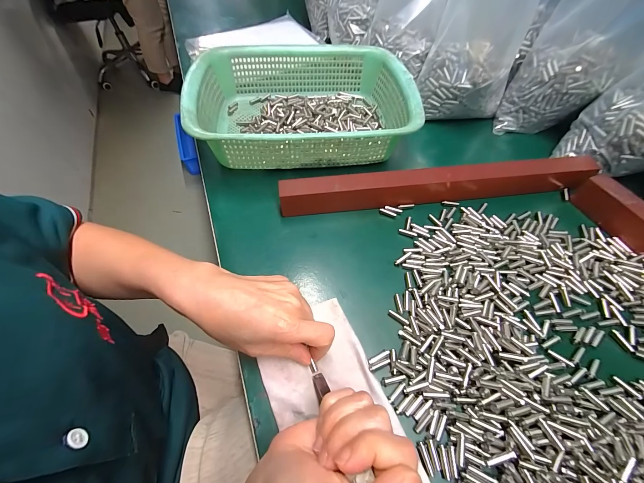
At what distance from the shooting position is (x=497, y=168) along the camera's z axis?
0.338m

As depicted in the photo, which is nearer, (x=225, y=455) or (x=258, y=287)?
(x=258, y=287)

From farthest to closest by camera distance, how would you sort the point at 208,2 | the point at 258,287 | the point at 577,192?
1. the point at 208,2
2. the point at 577,192
3. the point at 258,287

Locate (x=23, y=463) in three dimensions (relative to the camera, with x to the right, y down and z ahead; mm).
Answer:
(-130, 97, 121)

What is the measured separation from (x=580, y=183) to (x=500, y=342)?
0.254 metres

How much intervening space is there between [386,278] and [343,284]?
4.6cm

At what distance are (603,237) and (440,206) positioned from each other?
182mm

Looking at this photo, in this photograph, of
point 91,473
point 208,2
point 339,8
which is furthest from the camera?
point 208,2

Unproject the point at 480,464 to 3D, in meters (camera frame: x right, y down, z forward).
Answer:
(0.118, 0.165, 0.206)

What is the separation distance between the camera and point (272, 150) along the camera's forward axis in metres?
0.342

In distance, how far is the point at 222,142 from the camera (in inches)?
12.81

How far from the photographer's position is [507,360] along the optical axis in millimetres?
244

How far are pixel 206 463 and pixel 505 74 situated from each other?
607 millimetres

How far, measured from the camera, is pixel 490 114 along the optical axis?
453mm

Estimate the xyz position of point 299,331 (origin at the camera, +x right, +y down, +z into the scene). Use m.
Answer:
(-0.017, 0.068, 0.210)

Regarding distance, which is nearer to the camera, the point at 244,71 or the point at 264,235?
the point at 264,235

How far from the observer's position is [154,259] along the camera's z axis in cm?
24.9

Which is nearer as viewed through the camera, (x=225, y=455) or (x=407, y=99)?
(x=225, y=455)

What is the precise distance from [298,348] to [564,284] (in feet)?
0.924

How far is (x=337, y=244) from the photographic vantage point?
31.9cm

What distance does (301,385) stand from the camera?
23.8 cm

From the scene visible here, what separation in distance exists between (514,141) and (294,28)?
0.486 m

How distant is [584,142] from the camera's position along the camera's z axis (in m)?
0.368
